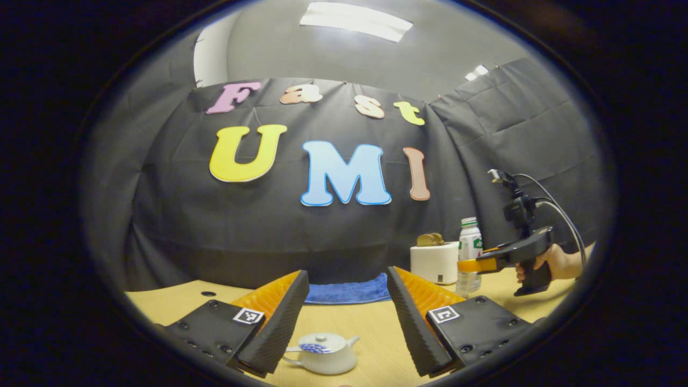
Q: Say the depth of pixel [438, 106]. [centimetres] No need to be exact. Tell me briefly.
A: I'd estimate 107cm.
Q: Assess if pixel [383, 140] is at a larger distance from the camera than pixel [238, 183]. True or false?
A: true
Q: How far does pixel [403, 176] lie from the point of view of this shot? [centimetres] No need to be exact. Tell me briefly.
A: The depth is 82cm.
